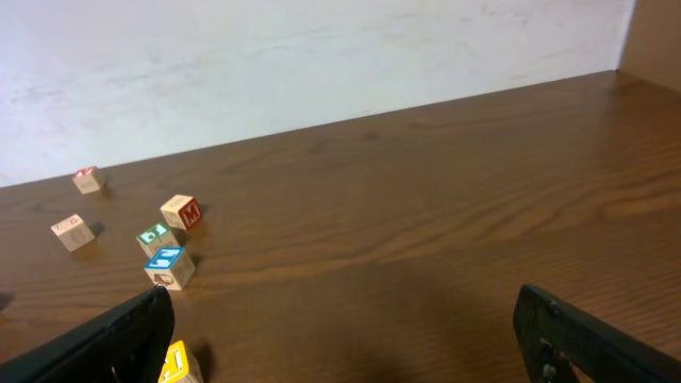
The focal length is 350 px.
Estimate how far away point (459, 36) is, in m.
0.54
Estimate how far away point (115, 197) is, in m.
0.52
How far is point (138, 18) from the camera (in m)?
0.49
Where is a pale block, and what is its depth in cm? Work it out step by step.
Pixel: (75, 234)
Edge pixels: (64, 220), (82, 245)
Size in pixels = √((82 - 64)² + (245 - 220)²) = 31 px
True size ≈ 3.7 cm
Depth = focal length · true size / size in pixels = 350 · 3.7 / 31 = 41.8 cm
